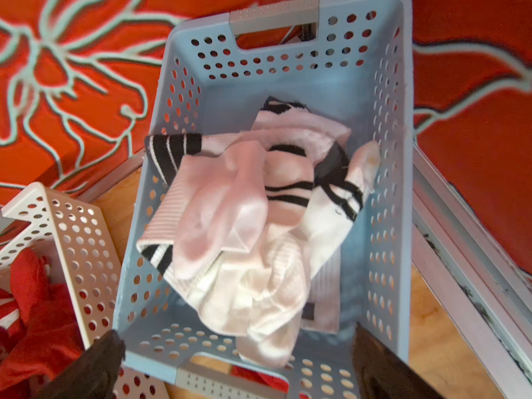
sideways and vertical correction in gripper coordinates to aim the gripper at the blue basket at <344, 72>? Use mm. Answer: Right 111mm, up 94mm.
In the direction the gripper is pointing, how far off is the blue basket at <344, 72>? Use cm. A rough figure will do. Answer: 22cm.
